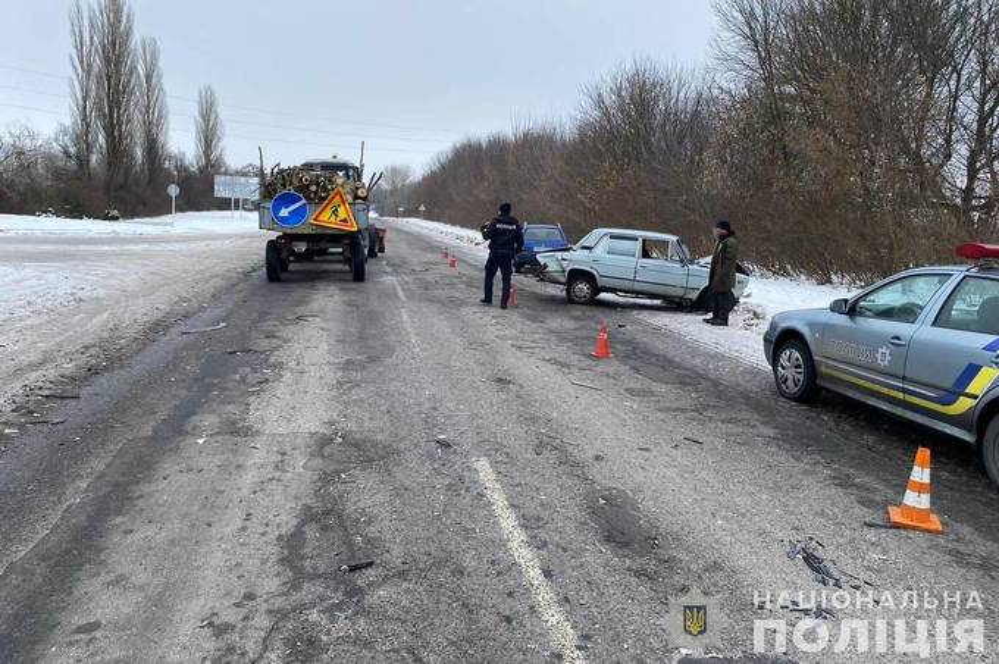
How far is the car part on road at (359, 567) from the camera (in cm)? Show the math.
Opposite edges: (339, 570), (375, 563)
Real span: about 18.9 cm
Apparent span = sqrt((375 - 339)^2 + (570 - 563)^2) = 37 px
Focal length: about 730 px
Depth = focal length * real span / apparent span = 730 * 18.9 / 37 = 372.9 cm
